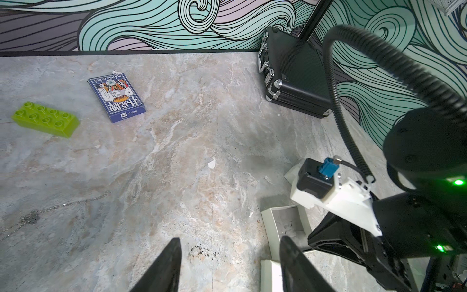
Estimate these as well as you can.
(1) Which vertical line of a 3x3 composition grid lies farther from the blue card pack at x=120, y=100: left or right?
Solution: right
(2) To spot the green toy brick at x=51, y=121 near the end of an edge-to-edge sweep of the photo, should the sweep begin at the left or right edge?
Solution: right
